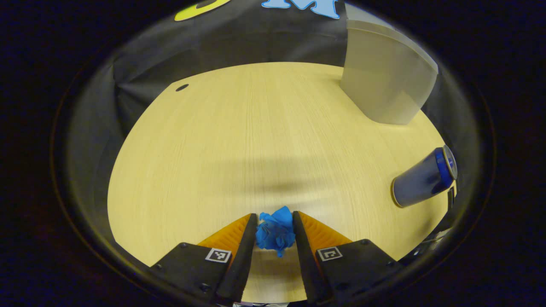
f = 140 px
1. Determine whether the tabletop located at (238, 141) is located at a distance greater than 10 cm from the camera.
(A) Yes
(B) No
A
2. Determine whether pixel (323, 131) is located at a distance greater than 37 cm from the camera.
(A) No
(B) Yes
A
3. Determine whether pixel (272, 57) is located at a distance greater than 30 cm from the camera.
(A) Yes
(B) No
A
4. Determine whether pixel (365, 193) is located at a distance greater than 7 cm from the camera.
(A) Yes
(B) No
A
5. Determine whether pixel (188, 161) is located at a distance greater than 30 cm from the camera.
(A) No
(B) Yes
A
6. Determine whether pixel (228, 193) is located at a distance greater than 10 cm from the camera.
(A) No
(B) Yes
B
